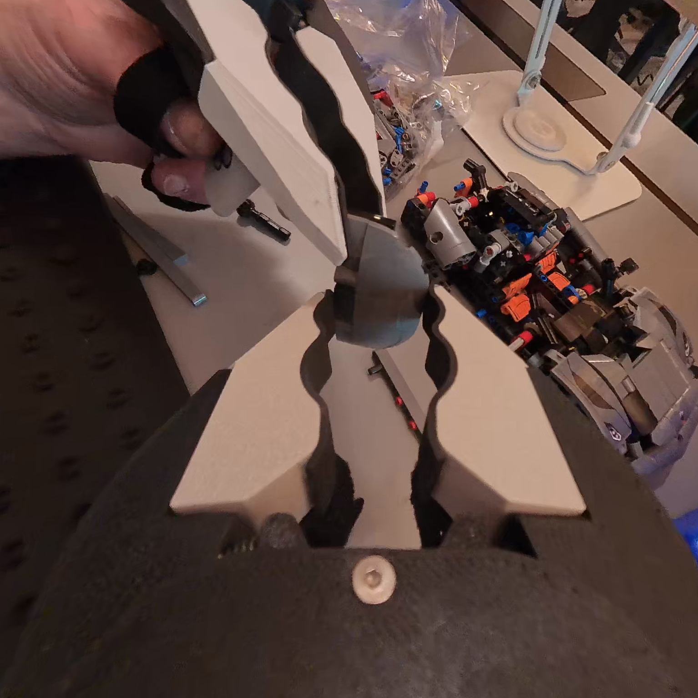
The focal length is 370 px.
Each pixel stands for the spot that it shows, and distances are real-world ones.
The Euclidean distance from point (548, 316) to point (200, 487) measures 0.247 m.
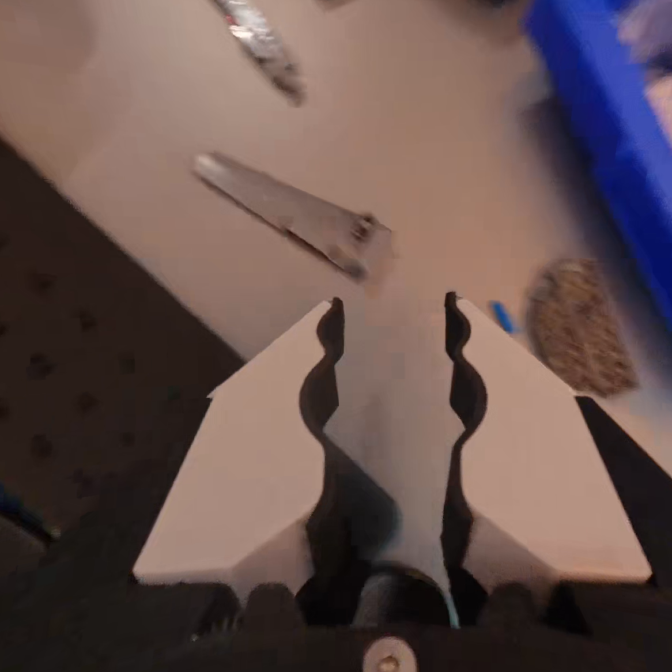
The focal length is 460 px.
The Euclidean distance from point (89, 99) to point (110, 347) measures 0.105 m.
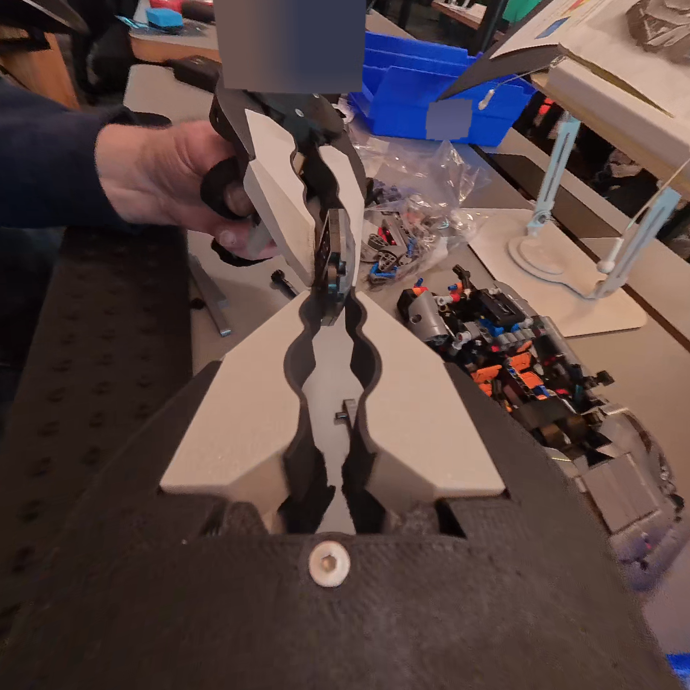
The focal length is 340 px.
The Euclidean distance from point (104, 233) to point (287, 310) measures 0.271 m.
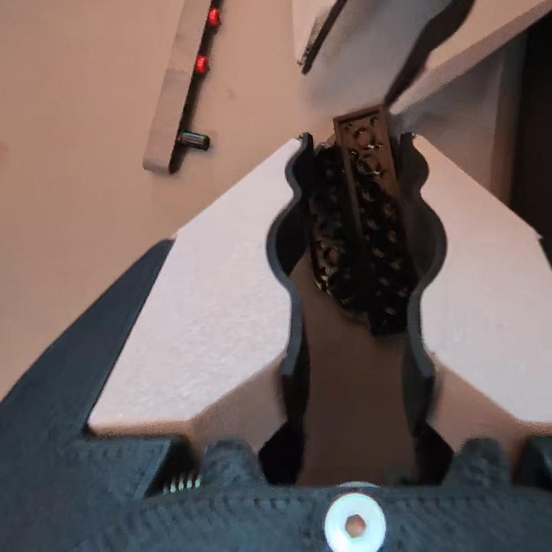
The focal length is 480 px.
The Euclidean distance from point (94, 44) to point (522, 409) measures 0.156 m.
